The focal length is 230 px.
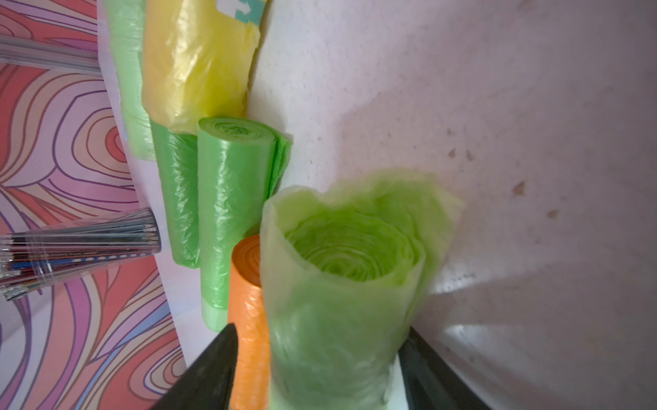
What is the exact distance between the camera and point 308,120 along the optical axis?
11.9 cm

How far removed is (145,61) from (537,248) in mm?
185

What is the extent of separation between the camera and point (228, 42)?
0.112m

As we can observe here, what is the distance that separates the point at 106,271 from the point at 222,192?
548mm

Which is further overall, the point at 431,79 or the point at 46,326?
the point at 46,326

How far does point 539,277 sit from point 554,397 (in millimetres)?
37

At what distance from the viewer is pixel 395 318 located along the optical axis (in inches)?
2.67

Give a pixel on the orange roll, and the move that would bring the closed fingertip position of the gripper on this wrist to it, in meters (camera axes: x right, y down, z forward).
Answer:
(248, 301), offset (-0.035, -0.005, 0.021)

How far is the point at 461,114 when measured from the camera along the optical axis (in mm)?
73

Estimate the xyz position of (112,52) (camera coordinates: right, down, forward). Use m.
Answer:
(-0.158, -0.110, 0.177)

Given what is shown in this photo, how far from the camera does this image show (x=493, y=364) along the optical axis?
8.1 cm

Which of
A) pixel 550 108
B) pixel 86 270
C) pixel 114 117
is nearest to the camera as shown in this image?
pixel 550 108

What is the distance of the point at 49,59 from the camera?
490mm

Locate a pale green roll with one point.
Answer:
(341, 301)

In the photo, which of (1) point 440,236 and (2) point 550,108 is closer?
(2) point 550,108

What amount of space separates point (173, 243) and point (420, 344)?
19.2cm

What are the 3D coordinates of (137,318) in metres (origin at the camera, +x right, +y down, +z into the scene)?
(-0.384, 0.227, 0.491)

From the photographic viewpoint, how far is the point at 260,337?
0.406ft

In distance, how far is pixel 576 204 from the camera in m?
0.060
